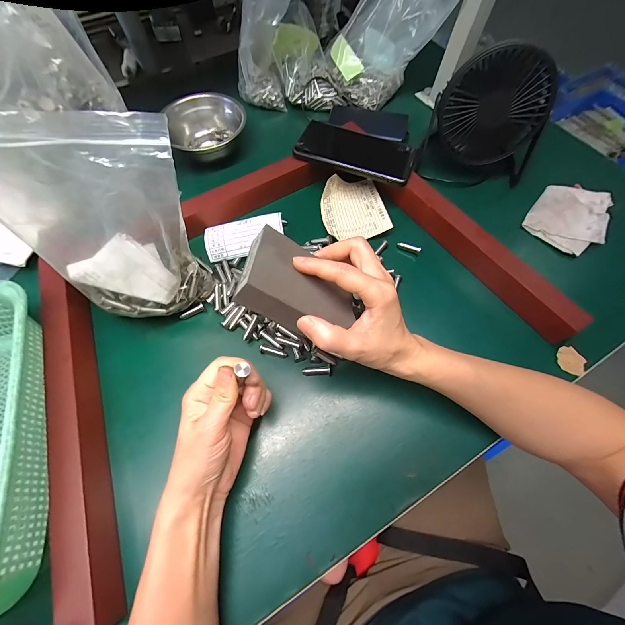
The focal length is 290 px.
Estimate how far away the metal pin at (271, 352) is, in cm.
31.8
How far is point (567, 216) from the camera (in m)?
0.387
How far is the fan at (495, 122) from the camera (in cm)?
39.4
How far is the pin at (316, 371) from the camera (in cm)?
30.4
